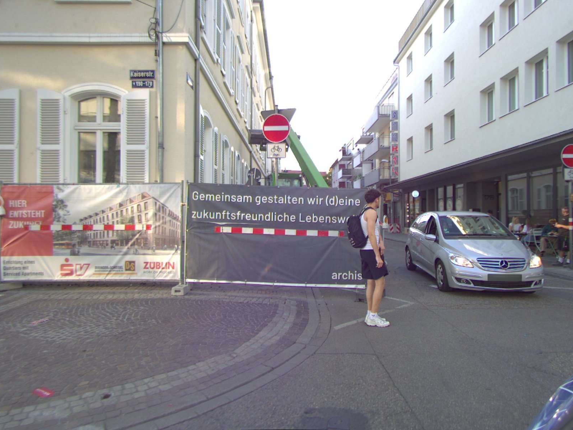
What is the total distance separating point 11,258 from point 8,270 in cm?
22

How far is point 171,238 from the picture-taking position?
21.8ft

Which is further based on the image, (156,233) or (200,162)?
(200,162)

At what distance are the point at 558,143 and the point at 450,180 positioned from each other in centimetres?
973

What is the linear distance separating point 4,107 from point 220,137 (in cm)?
529

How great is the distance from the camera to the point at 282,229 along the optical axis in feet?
21.4

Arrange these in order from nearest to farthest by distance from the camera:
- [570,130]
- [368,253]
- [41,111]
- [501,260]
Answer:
[368,253], [501,260], [41,111], [570,130]

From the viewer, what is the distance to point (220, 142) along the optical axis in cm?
1098

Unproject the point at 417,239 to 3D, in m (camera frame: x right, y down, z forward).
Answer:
(3.38, 0.62, 9.17)

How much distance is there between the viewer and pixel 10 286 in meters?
6.75

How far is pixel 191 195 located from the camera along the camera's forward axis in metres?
6.59

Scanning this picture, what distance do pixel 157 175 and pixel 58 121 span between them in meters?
2.25

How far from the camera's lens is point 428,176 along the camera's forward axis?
20.7m

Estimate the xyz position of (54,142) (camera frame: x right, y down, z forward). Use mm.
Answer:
(-4726, -1414, 7215)

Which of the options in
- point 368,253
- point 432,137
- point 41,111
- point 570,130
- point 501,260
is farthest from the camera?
point 432,137

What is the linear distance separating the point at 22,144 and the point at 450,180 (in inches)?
799

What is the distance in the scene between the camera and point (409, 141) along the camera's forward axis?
25.5 metres

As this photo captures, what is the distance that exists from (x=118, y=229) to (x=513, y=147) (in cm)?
1296

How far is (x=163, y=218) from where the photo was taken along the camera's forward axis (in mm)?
6708

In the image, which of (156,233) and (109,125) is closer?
(156,233)

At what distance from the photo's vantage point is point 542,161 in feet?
43.6

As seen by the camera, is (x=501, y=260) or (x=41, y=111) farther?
(x=41, y=111)

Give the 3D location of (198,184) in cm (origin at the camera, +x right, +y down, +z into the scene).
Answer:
(-200, -68, 808)
